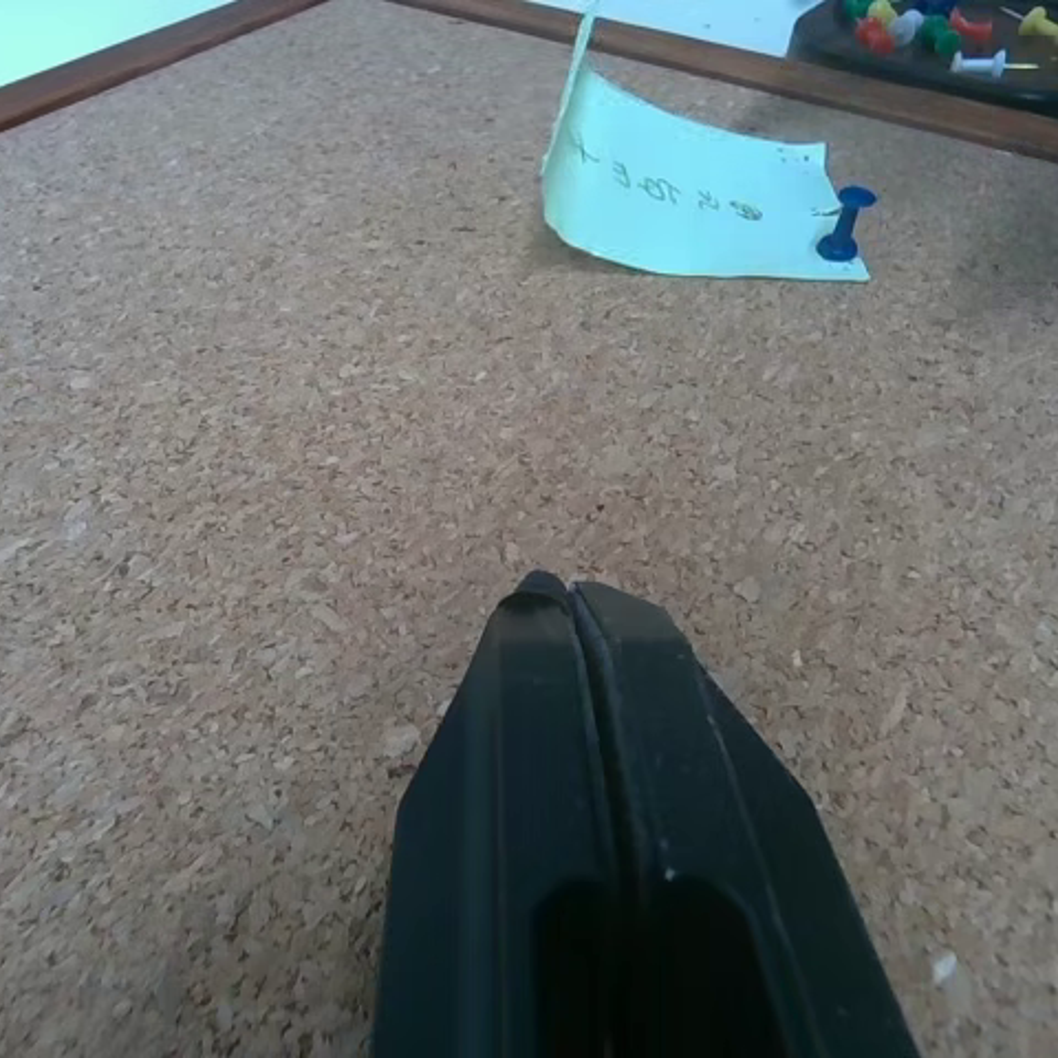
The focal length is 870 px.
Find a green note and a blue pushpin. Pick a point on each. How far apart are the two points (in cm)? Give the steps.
Green note: pixel (686, 186), depth ≈ 18.2 cm
Blue pushpin: pixel (845, 221), depth ≈ 16.5 cm
Difference across the image ≈ 3.0 cm
Depth difference = 18.2 − 16.5 = 1.7 cm
Straight-line distance = √(difference across the image² + depth difference²) = √(3.0² + 1.7²) = 3.4 cm
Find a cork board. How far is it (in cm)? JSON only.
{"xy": [126, 554], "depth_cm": 11.7}
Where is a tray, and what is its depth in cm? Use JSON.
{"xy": [962, 34], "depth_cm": 24.6}
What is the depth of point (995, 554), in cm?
11.8
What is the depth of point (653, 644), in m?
0.083
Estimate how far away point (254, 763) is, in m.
0.096
